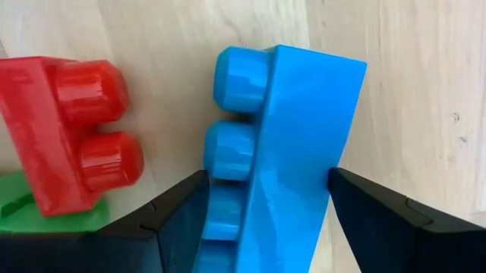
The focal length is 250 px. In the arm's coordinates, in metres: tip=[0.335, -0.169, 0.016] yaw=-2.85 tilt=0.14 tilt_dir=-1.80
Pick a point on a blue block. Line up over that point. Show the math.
Blue block: pixel (291, 86)
Where the gripper would land: (268, 179)
Gap right in the picture ≈ 0.006 m
Gap up in the picture ≈ 0.041 m
Picture right, in the arm's axes = (cos(yaw), sin(yaw)) = (cos(-2.85), sin(-2.85)) = (-0.958, -0.287)
Picture up, in the arm's axes = (-sin(yaw), cos(yaw)) = (0.287, -0.958)
Move = gap right × picture right + gap up × picture up = 0.006 × (-0.958, -0.287) + 0.041 × (0.287, -0.958) = (0.006, -0.041) m
Goal = tip + move = (0.335, -0.169) + (0.006, -0.041) = (0.341, -0.210) m
Distance to move = √(0.006² + (-0.041)²) = 0.041 m
Already lined up (within 0.02 m)? 0.041 ≥ 0.02, so no
